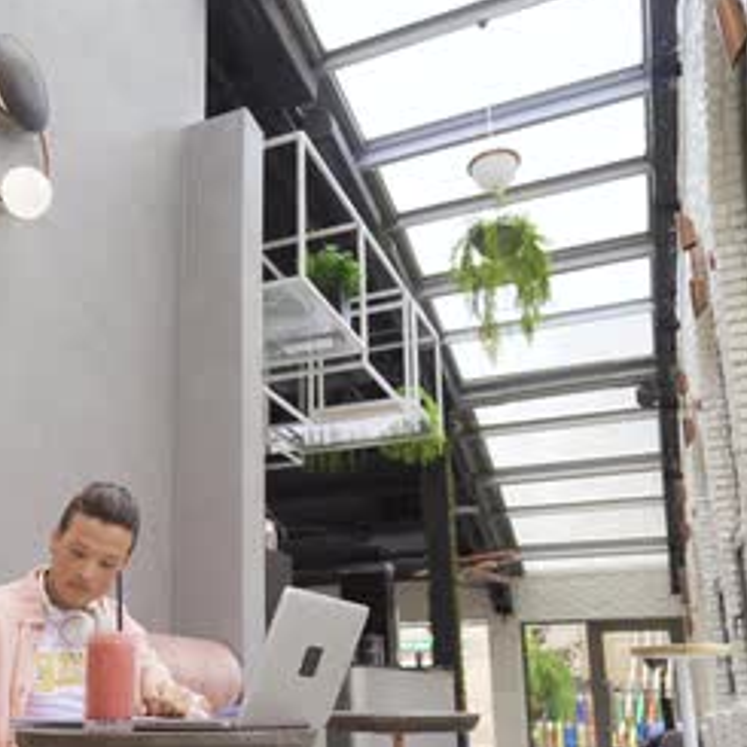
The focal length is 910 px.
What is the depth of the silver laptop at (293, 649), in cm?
143.4
